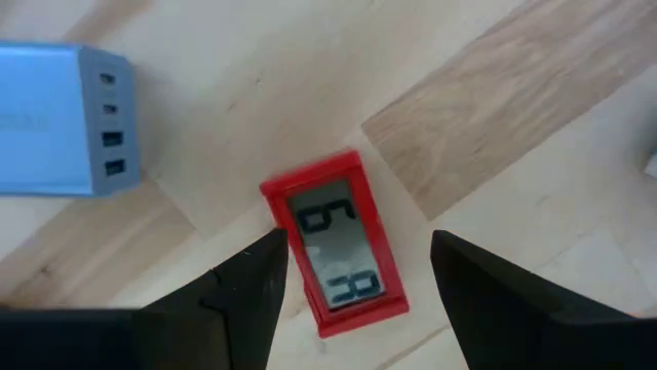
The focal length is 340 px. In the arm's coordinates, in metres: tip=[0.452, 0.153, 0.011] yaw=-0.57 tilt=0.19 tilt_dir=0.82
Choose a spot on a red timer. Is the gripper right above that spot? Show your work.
Red timer: at (339, 250)
Spot straight below the gripper: (359, 237)
Gap right in the picture ≈ -0.007 m
Gap up in the picture ≈ -0.004 m
Picture right, in the arm's axes = (cos(yaw), sin(yaw)) = (cos(-0.57), sin(-0.57)) = (0.842, -0.540)
Picture up, in the arm's axes = (-sin(yaw), cos(yaw)) = (0.540, 0.842)
Move = gap right × picture right + gap up × picture up = -0.007 × (0.842, -0.540) + (-0.004) × (0.540, 0.842) = (-0.008, 0.000) m
Goal = tip + move = (0.452, 0.153) + (-0.008, 0.000) = (0.444, 0.153) m
Length of the move = √((-0.008)² + 0.000²) = 0.008 m
Lined up (within 0.02 m)? 0.008 < 0.02, so yes
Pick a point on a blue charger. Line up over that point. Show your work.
Blue charger: at (56, 121)
Spot straight below the gripper: (359, 237)
Gap right in the picture ≈ -0.086 m
Gap up in the picture ≈ 0.038 m
Picture right, in the arm's axes = (cos(yaw), sin(yaw)) = (cos(-0.57), sin(-0.57)) = (0.842, -0.540)
Picture up, in the arm's axes = (-sin(yaw), cos(yaw)) = (0.540, 0.842)
Move = gap right × picture right + gap up × picture up = -0.086 × (0.842, -0.540) + 0.038 × (0.540, 0.842) = (-0.052, 0.078) m
Goal = tip + move = (0.452, 0.153) + (-0.052, 0.078) = (0.400, 0.231) m
Length of the move = √((-0.052)² + 0.078²) = 0.094 m
Already lined up (within 0.02 m)? 0.094 ≥ 0.02, so no
